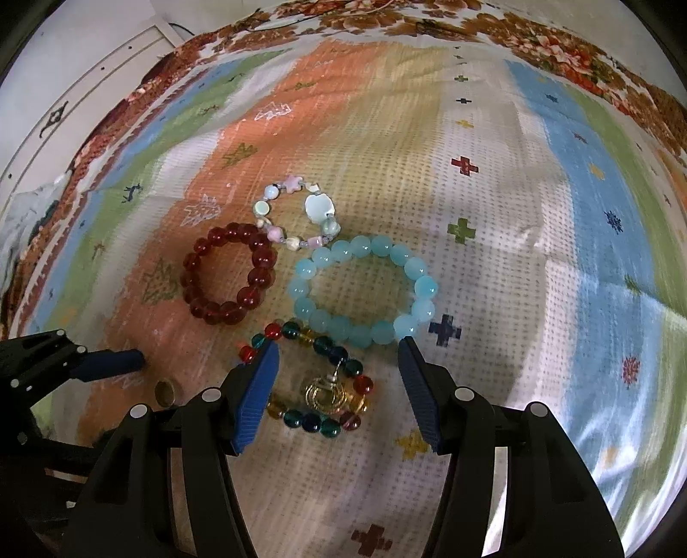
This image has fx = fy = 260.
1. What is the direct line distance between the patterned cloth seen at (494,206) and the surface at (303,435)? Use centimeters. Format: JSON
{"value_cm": 17}
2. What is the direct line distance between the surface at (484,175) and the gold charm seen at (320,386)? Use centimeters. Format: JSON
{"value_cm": 17}
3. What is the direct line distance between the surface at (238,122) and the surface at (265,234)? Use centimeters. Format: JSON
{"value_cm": 17}
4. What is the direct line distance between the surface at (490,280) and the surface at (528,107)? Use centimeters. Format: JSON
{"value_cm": 23}
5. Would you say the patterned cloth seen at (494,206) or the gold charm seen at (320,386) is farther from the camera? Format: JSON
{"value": "patterned cloth"}
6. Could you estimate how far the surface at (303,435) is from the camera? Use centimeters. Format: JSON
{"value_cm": 11}
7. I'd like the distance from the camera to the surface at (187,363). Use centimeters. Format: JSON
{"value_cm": 13}
